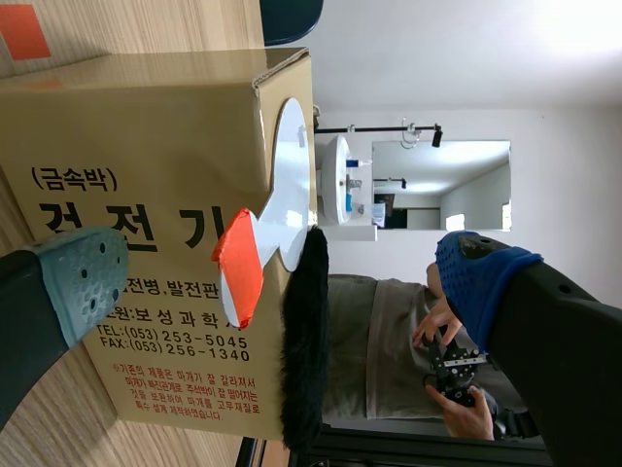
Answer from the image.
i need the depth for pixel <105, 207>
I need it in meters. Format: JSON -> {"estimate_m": 0.140}
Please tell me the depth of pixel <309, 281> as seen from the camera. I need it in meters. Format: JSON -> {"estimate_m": 0.167}
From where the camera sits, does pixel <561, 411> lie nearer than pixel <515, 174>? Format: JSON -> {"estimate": true}
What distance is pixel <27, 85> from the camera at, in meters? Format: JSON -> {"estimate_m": 0.132}
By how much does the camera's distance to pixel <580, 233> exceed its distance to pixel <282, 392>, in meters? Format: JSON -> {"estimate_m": 2.043}
